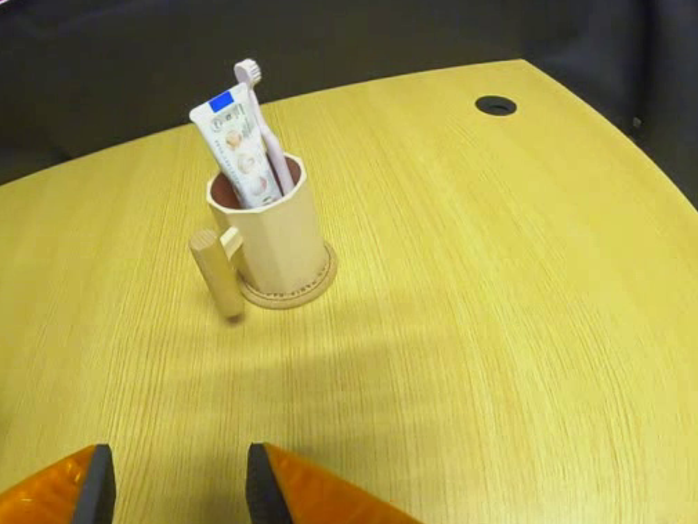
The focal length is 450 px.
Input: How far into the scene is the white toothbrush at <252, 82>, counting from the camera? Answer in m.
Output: approx. 0.297 m
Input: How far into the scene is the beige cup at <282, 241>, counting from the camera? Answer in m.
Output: approx. 0.331 m
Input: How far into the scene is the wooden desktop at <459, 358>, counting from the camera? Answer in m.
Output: approx. 0.309 m
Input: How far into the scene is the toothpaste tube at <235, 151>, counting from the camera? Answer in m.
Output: approx. 0.313 m
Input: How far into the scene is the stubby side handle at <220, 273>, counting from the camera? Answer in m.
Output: approx. 0.309 m
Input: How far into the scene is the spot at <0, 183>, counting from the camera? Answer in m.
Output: approx. 0.570 m
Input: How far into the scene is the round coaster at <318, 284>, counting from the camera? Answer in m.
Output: approx. 0.375 m
